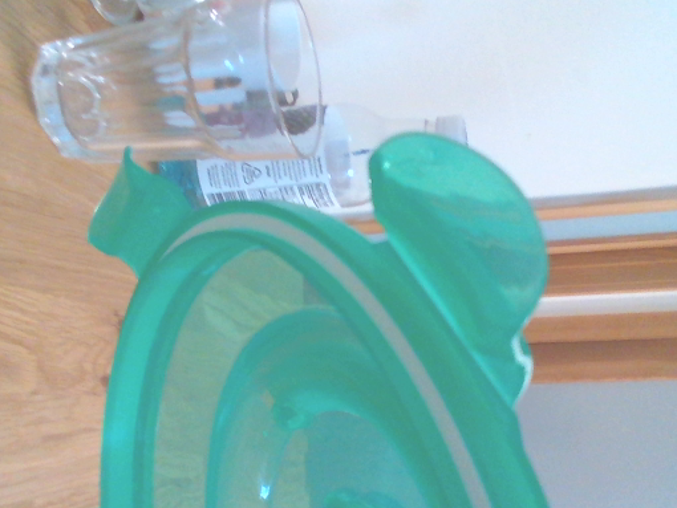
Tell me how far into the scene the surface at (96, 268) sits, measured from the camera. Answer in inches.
The surface at (96, 268) sits about 18.5 in away.
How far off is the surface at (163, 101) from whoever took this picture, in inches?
I'd estimate 16.0 in.
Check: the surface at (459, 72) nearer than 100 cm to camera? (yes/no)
Yes.
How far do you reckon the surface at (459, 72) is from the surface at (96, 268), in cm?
35.4 cm or so.
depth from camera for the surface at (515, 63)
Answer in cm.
Looks like 65.9 cm.
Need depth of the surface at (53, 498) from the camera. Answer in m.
Roughly 0.418 m.
